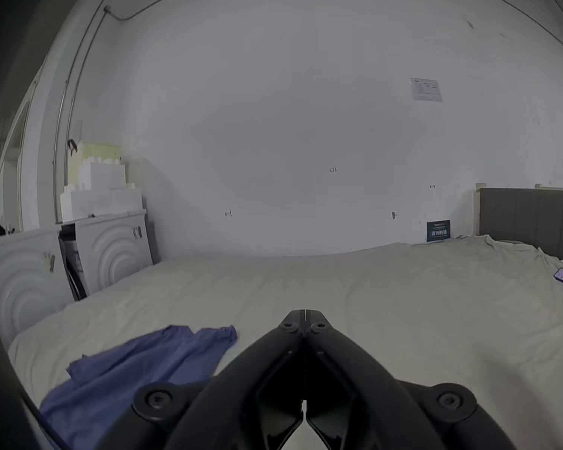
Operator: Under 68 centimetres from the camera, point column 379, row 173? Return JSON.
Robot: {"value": false}
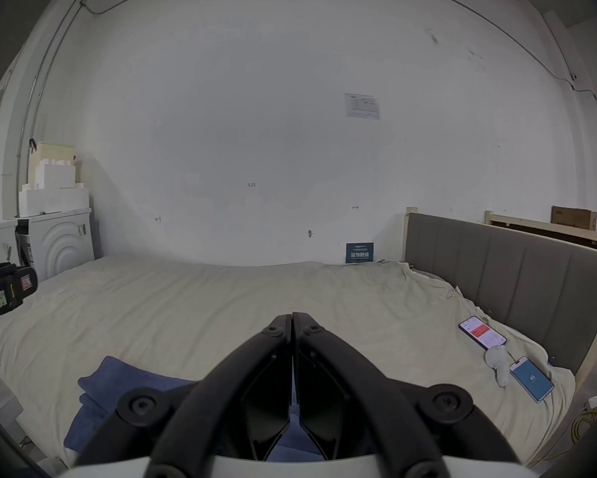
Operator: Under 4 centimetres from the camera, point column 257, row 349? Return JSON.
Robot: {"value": false}
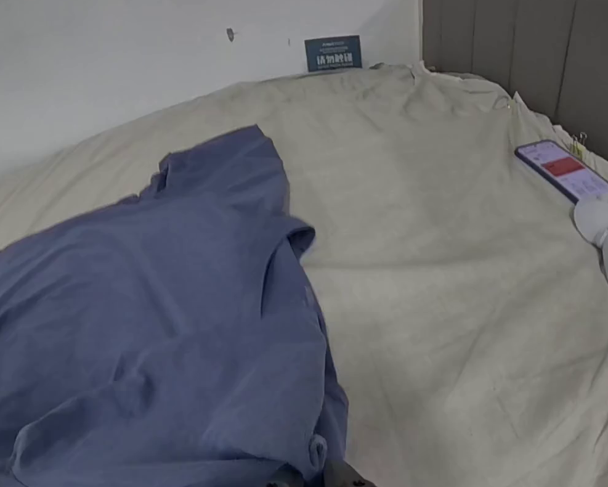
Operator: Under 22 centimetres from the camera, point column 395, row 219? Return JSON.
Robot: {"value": false}
